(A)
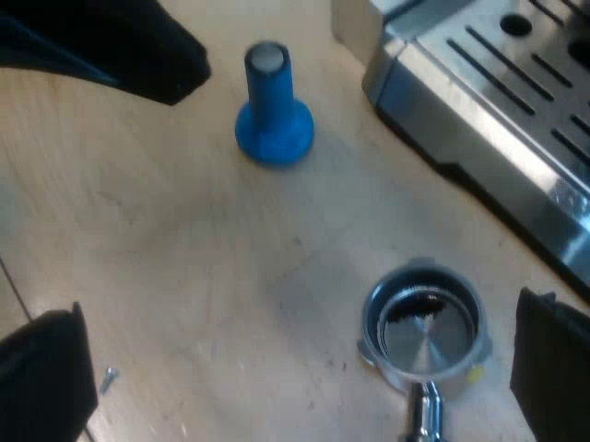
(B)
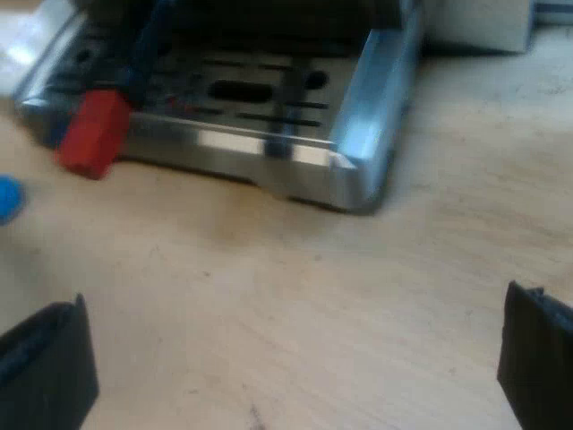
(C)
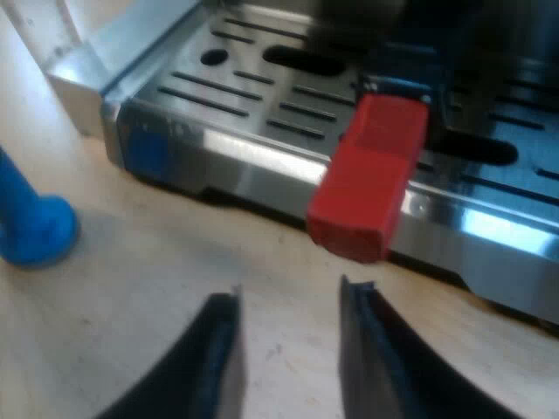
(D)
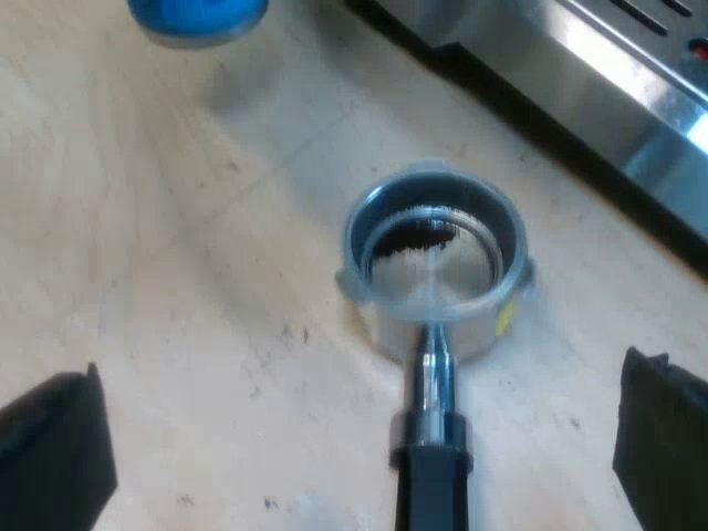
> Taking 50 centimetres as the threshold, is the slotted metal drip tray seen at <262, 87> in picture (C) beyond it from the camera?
no
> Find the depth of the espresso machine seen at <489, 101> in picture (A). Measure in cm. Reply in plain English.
From where the picture was taken, the espresso machine seen at <489, 101> in picture (A) is about 30.7 centimetres away.
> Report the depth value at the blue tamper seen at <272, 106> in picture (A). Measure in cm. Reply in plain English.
Measured from the camera, the blue tamper seen at <272, 106> in picture (A) is 32.2 centimetres away.
